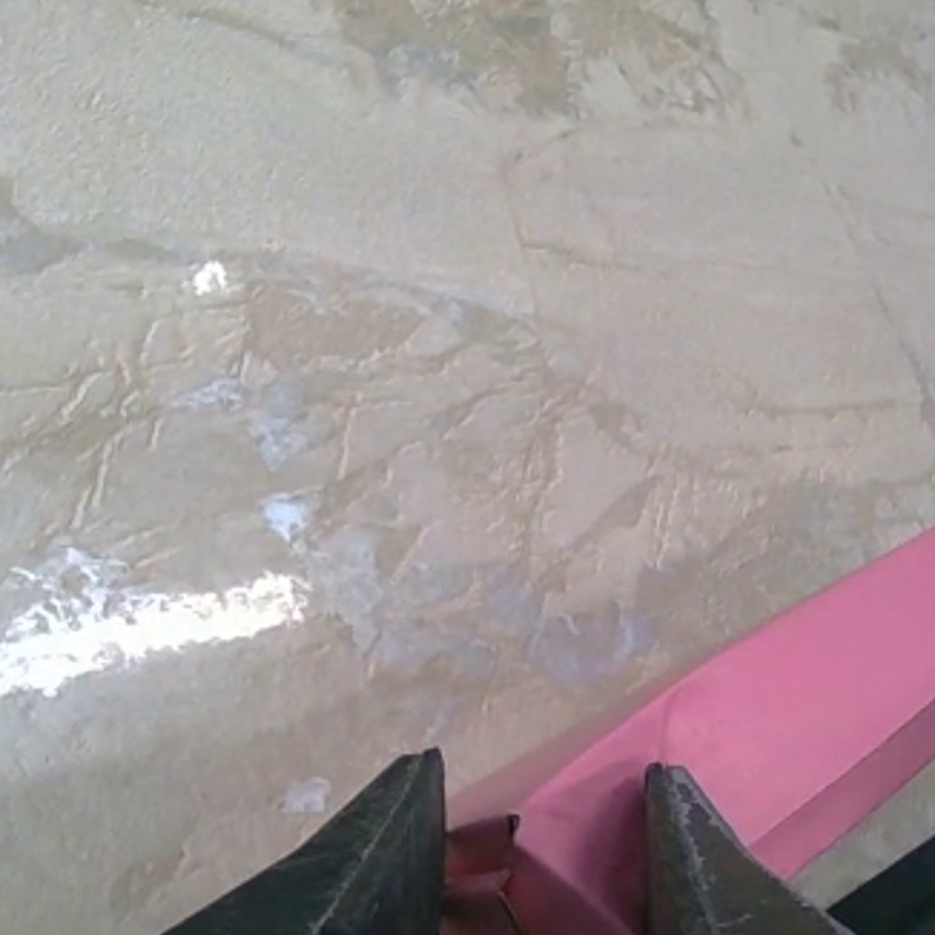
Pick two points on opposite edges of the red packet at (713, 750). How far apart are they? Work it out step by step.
Actual span ≈ 3.4 cm
Edge pixels: (658, 686), (808, 859)
Span in the image = √((808 - 658)² + (859 - 686)²) = 229 px
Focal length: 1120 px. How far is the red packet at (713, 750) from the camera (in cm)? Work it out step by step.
Distance from the camera = focal length × actual span / span in the image = 1120 × 3.4 / 229 = 16.6 cm
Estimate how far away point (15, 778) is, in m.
0.176
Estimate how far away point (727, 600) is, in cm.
27.7
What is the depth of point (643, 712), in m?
0.152
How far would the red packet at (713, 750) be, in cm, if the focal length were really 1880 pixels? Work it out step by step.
Distance from the camera = focal length × actual span / span in the image = 1880 × 3.4 / 229 = 27.9 cm
